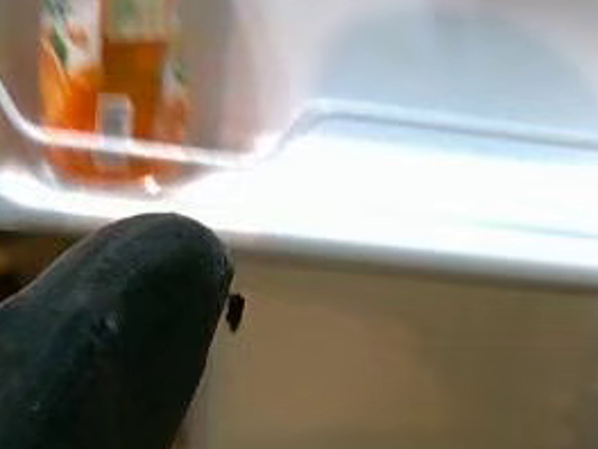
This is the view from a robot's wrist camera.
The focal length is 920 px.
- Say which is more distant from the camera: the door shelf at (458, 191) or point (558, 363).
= point (558, 363)
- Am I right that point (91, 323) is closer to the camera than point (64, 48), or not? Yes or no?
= yes
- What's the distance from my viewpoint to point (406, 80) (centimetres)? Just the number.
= 36.2
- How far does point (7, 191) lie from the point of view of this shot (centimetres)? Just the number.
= 34.7
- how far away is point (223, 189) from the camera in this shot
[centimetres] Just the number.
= 36.1
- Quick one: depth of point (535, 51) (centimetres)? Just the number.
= 34.9
